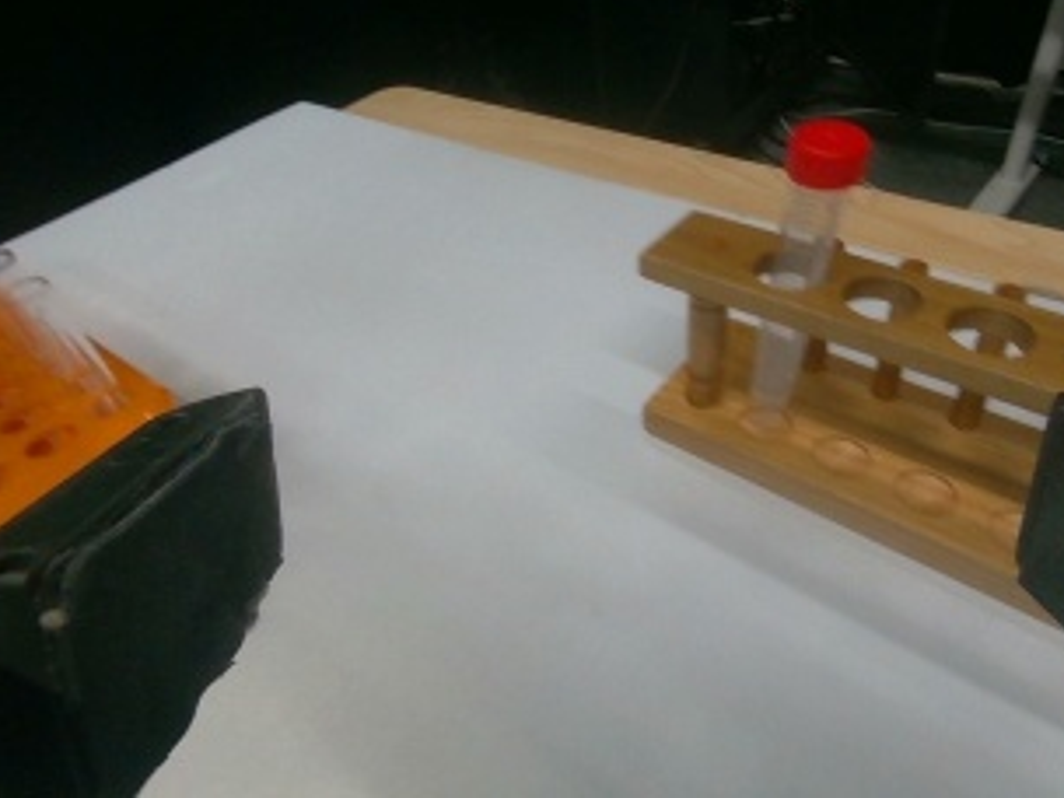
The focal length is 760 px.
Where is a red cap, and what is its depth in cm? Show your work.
Location: (831, 145)
Edges: (789, 154), (866, 154)
Size in pixels = 866 - 789 = 77 px
Real size: about 1.9 cm
Depth = focal length * real size / size in pixels = 760 * 1.9 / 77 = 18.8 cm
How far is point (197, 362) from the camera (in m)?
0.375
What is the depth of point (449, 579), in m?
0.265
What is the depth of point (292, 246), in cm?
45.0
